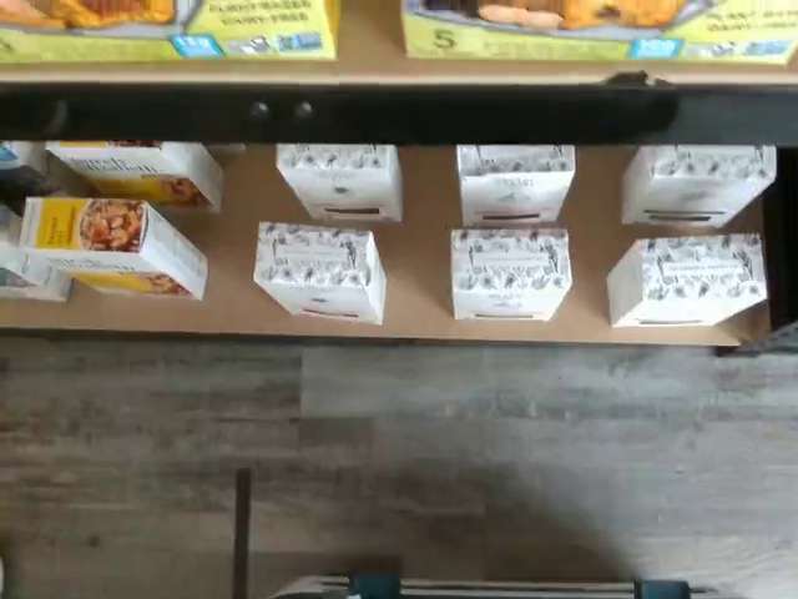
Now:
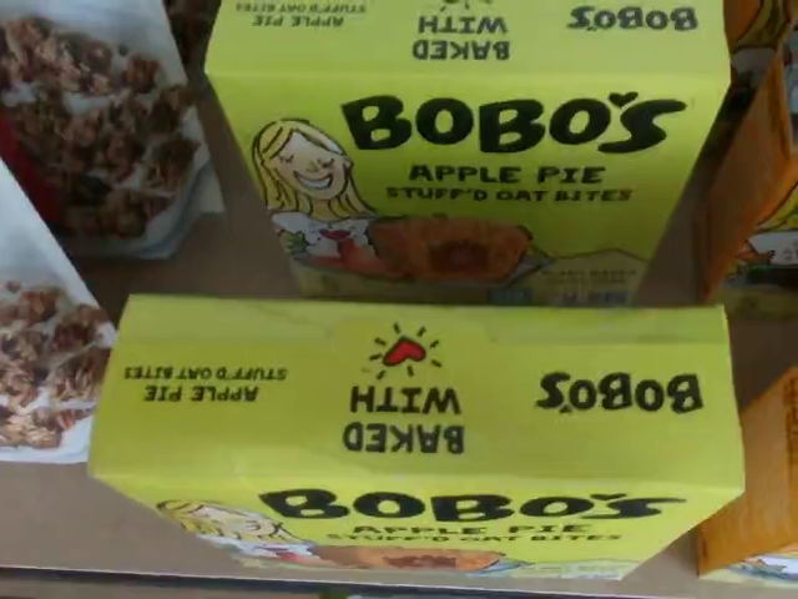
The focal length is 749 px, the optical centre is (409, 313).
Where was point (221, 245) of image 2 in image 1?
out of view
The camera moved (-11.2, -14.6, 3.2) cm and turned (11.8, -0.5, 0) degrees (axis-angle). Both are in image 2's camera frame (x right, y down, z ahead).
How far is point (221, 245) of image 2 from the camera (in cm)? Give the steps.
In image 1: out of view, so can't triangulate
Depth by eye ≈ 38.3 cm
